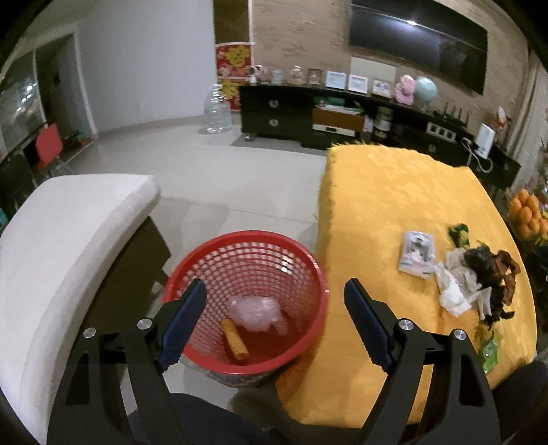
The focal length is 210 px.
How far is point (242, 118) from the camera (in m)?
1.334
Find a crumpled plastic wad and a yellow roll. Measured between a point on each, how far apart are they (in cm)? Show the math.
Crumpled plastic wad: pixel (257, 311), depth ≈ 34.4 cm
Yellow roll: pixel (235, 343), depth ≈ 32.1 cm
Offset across the image ≈ 6.7 cm
Depth offset = 34.4 - 32.1 = 2.3 cm
Distance = √(offset across the image² + depth offset²) = √(6.7² + 2.3²) = 7.1 cm
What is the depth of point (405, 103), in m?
1.003
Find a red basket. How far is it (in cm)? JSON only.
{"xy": [309, 270], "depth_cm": 27.2}
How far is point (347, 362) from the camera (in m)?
0.192
